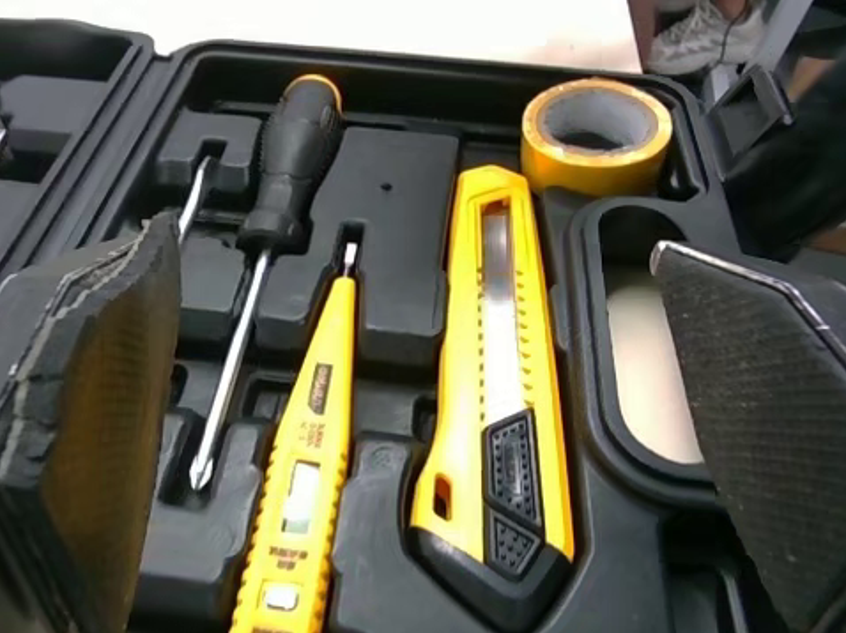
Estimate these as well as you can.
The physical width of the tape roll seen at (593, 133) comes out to 5 cm.
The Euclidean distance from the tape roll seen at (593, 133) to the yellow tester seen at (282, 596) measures 18 cm.
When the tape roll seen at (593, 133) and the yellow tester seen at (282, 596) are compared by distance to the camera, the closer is the yellow tester.
